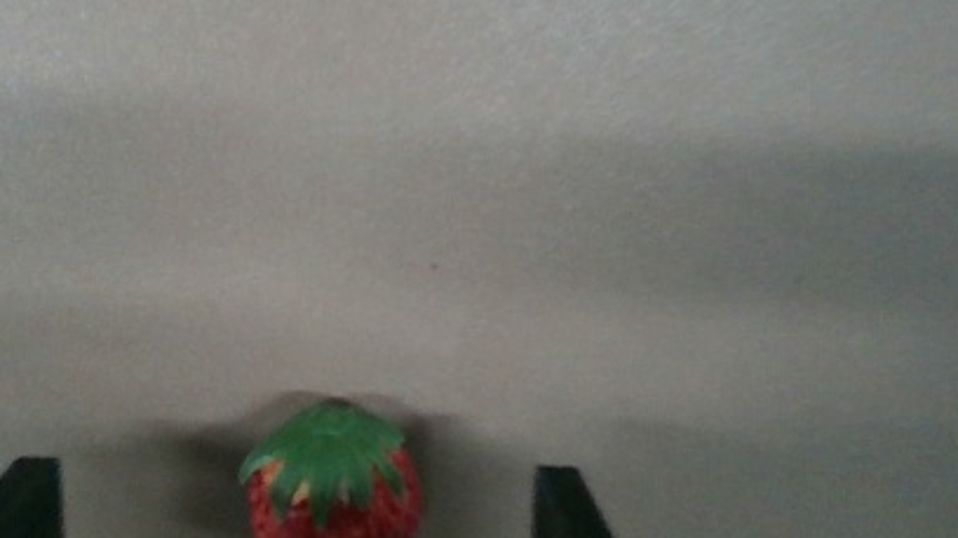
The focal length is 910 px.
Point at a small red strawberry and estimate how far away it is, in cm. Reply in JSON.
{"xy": [334, 487], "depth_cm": 15.4}
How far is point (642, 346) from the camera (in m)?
0.173
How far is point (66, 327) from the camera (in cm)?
16.8
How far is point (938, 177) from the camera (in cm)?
17.3
